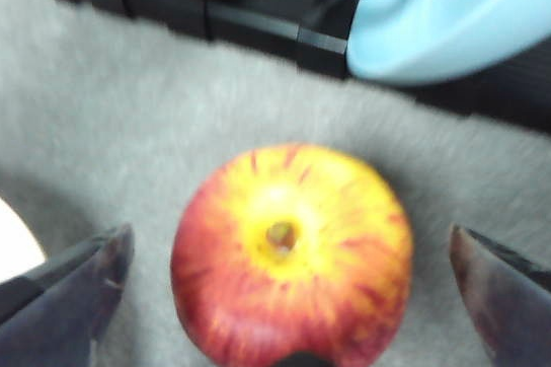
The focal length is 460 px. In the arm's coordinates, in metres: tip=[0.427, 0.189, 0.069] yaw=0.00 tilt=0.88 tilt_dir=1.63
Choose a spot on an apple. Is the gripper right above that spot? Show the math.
Apple: at (292, 260)
Going straight down, the gripper lands at: (294, 234)
Offset right in the image ≈ 0.001 m
Offset up in the image ≈ -0.011 m
Image right, in the arm's axes = (cos(yaw), sin(yaw)) = (cos(0.00), sin(0.00)) = (1.000, 0.000)
Image up, in the arm's axes = (-sin(yaw), cos(yaw)) = (0.000, 1.000)
Move = offset right · image right + offset up · image up = 0.001 · (1.000, 0.000) + (-0.011) · (0.000, 1.000) = (0.001, -0.011) m
Target = tip + move = (0.427, 0.189) + (0.001, -0.011) = (0.428, 0.178) m
Distance to move = √(0.001² + (-0.011)²) = 0.011 m
Lined up (within 0.02 m)? 0.011 < 0.02, so yes
